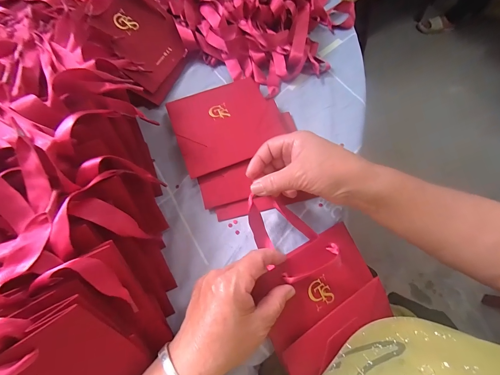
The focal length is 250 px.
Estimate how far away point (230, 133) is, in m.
0.344
